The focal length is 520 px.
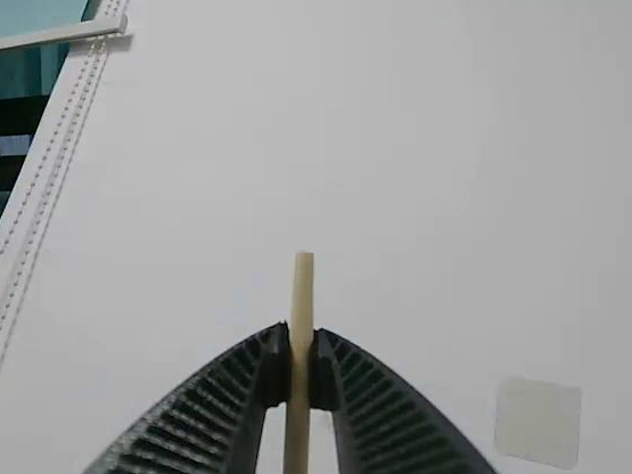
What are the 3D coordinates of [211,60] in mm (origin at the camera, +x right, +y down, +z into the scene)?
(-129, -217, 635)

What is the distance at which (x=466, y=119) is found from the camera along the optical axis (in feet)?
1.668

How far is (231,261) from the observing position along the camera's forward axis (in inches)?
19.54

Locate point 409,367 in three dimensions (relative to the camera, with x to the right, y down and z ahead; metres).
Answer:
(0.075, 0.104, 0.415)

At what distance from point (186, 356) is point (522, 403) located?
280 millimetres

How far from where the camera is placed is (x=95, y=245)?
545 millimetres

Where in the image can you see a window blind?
(40,189)

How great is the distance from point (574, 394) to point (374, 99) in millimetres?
335

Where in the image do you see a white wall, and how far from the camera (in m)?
(438,133), 0.508 m

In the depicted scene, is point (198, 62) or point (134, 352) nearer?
point (134, 352)

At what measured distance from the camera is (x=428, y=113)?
0.522 m

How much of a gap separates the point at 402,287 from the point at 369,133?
172 mm

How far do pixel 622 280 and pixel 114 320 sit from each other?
1.458ft

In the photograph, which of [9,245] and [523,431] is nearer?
[523,431]

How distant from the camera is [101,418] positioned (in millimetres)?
457

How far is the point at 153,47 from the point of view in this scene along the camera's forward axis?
672 mm

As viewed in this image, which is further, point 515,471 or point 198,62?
point 198,62

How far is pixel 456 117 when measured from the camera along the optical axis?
51.2cm

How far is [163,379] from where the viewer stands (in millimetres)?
458
